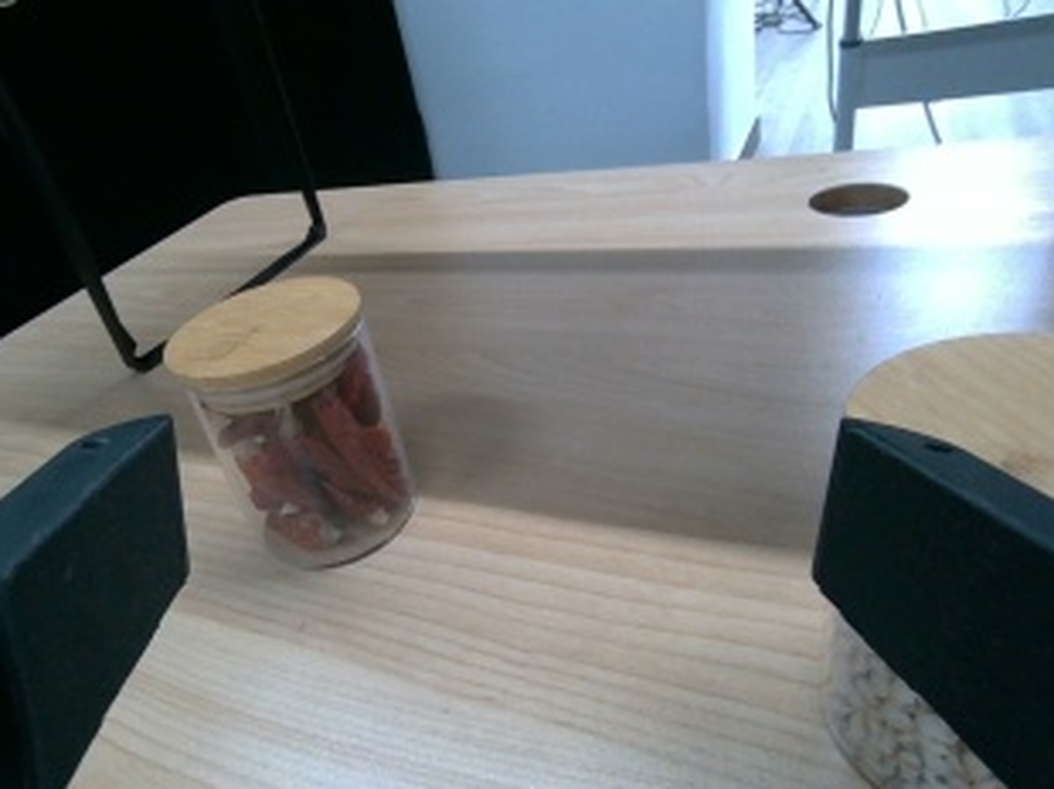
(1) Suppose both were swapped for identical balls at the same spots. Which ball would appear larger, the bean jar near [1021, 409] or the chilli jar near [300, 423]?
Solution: the bean jar
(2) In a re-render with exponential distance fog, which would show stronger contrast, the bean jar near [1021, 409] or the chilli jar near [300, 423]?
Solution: the bean jar
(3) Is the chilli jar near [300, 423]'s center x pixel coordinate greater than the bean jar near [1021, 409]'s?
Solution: no
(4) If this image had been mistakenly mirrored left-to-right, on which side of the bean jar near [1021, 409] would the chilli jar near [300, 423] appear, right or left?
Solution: right
